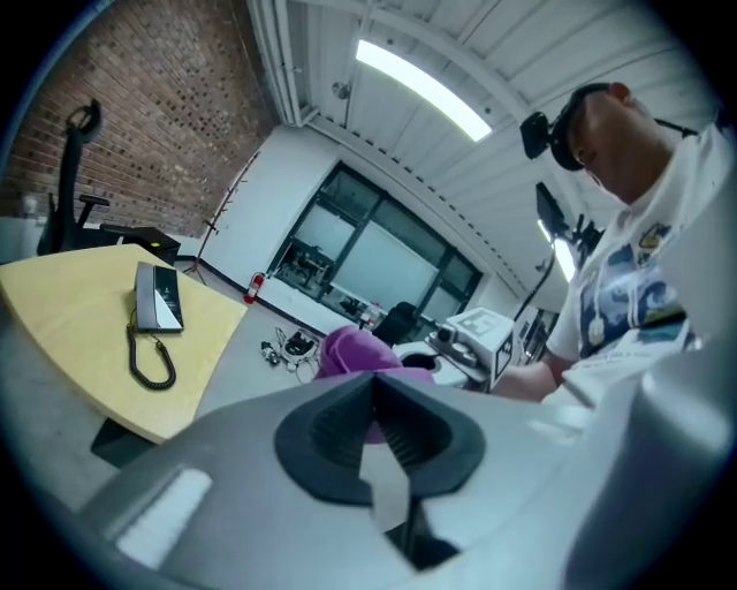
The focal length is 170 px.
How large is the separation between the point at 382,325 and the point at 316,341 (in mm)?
876

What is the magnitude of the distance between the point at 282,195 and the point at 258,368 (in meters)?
2.14

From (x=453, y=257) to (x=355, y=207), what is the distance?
6.388 ft

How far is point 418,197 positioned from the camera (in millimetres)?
2307

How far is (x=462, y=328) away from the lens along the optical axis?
0.21m

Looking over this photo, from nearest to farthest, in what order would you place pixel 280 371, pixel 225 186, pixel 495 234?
pixel 280 371 → pixel 225 186 → pixel 495 234

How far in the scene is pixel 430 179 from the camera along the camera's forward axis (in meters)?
2.06

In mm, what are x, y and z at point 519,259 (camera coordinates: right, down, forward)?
(2466, -515, 2320)

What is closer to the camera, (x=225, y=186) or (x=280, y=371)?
(x=280, y=371)

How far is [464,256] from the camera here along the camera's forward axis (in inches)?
120.05

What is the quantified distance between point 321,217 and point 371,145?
4.118 feet

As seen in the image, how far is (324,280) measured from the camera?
2.60m

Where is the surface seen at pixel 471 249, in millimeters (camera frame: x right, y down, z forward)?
(1762, -723, 2725)

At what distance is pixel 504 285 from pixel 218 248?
5119mm

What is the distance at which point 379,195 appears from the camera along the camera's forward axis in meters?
2.57

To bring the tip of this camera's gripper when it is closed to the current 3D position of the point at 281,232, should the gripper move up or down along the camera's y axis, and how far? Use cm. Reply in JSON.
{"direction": "up", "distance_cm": 86.1}

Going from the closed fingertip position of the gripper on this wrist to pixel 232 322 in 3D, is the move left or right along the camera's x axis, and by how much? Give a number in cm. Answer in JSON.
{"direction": "left", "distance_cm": 44.6}

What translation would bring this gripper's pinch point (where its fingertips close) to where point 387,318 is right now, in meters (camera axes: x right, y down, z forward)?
(0.224, 0.304, 2.129)

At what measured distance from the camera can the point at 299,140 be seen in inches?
76.56

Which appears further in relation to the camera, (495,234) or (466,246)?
(466,246)

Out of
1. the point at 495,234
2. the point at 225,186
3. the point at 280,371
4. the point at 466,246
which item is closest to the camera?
the point at 280,371

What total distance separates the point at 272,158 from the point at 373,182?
156.1 centimetres

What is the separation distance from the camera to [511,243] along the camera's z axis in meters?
2.14

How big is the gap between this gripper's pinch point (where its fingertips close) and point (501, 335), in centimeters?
16.2

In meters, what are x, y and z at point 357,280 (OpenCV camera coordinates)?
(-0.190, -0.166, 2.710)

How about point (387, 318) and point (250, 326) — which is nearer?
point (250, 326)

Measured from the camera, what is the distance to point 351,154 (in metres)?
2.11
